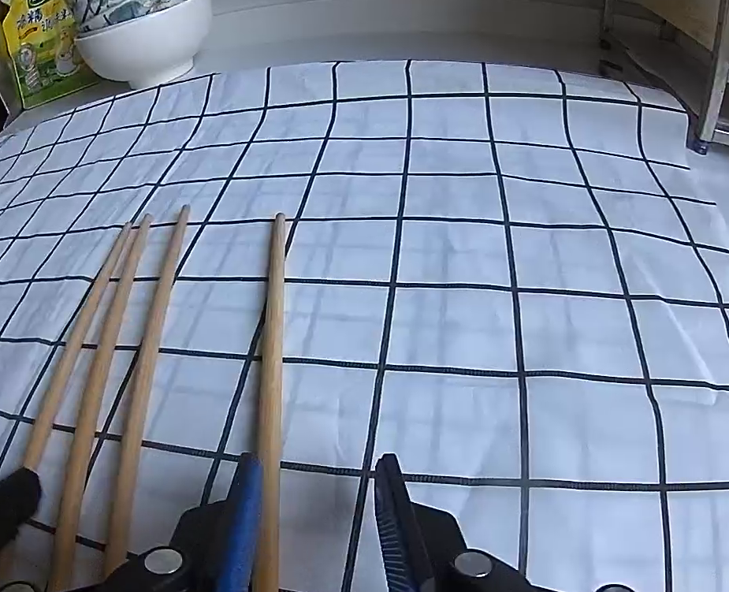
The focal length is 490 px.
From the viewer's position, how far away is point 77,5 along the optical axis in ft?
1.020

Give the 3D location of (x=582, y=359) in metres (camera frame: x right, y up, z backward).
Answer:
(0.076, -0.020, -0.155)

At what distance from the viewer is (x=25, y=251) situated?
236 mm

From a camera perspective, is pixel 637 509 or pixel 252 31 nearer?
pixel 637 509

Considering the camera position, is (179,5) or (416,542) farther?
(179,5)

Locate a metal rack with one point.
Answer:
(701, 27)

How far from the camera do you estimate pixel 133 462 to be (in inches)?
5.52

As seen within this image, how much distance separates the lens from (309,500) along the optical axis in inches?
5.12

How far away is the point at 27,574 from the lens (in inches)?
4.38

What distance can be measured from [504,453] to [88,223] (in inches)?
9.64

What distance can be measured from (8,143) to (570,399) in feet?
1.585

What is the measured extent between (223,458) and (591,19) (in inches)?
19.76

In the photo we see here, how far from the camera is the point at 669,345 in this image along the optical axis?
6.09 inches

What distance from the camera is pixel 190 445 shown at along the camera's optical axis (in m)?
0.145

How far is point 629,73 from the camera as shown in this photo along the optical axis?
1.114 feet

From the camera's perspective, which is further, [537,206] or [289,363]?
[537,206]

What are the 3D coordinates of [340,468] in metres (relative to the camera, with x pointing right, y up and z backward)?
(-0.007, -0.051, -0.137)

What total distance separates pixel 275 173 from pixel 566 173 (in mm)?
154
